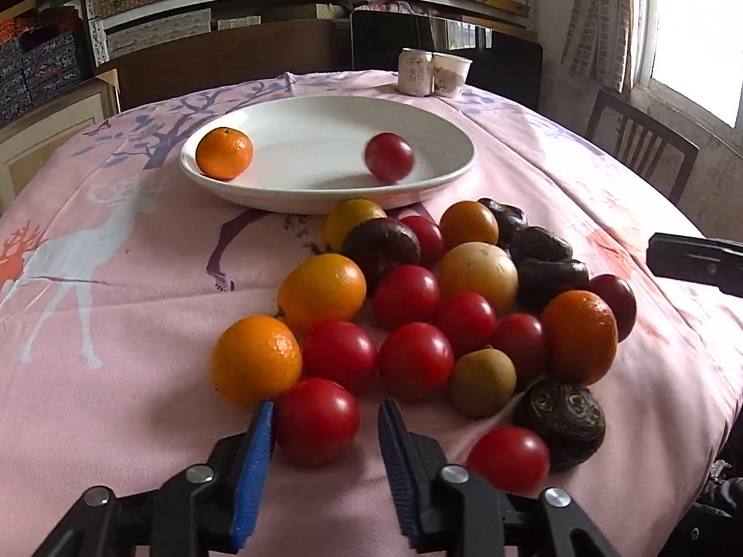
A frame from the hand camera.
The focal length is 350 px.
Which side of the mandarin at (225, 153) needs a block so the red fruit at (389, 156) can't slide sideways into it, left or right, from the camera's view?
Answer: right
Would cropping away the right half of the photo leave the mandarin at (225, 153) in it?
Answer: yes
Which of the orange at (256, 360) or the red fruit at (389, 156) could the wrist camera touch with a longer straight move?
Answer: the red fruit
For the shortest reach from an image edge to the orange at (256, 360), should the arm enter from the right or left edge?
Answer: left
